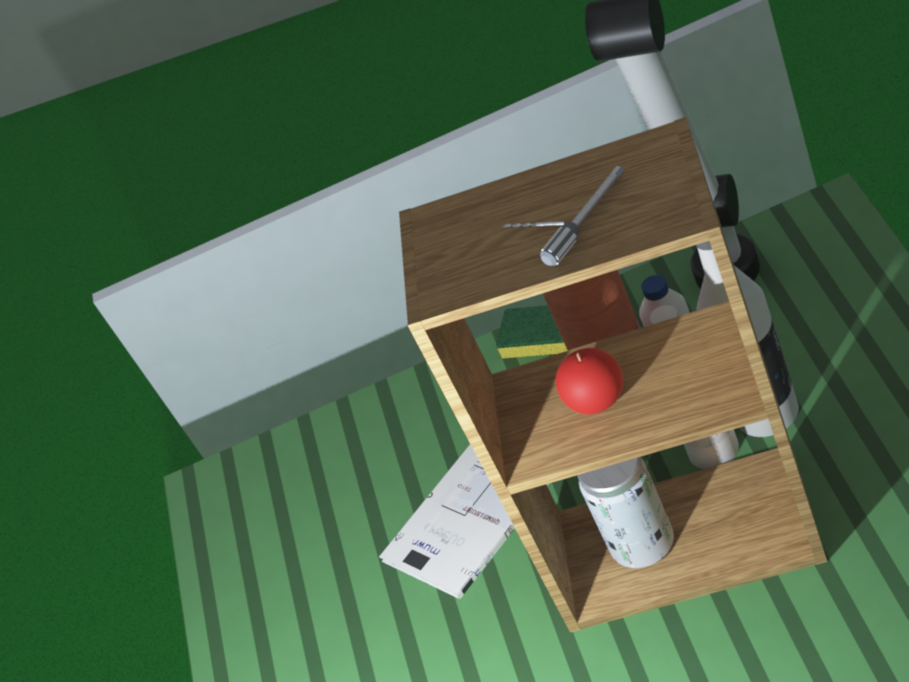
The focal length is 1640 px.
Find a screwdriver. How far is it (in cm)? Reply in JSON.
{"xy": [572, 228], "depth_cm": 146.1}
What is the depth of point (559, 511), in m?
1.91
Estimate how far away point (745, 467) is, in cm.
186.3
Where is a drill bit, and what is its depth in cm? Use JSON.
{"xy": [535, 224], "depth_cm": 150.3}
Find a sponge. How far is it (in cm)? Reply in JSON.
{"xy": [529, 333], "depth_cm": 211.6}
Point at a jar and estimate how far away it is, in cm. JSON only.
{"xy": [628, 512], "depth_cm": 174.5}
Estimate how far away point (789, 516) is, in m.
1.80
